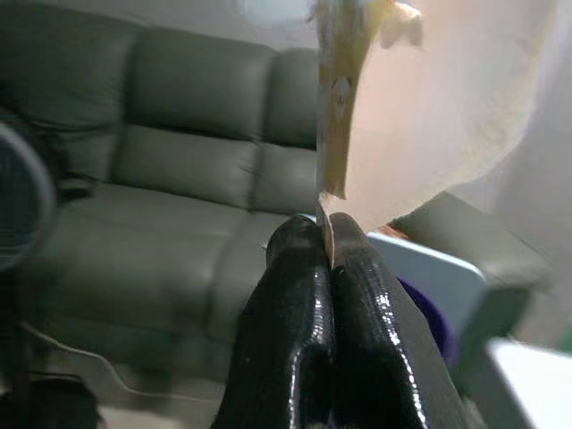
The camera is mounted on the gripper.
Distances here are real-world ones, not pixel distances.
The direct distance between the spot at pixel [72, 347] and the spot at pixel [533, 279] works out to 1157 millimeters.
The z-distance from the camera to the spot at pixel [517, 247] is 918 millimeters.
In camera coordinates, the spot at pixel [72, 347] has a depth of 955 millimeters.
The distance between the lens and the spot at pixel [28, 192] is 508 millimeters.
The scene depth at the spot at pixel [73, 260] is 872 millimeters.
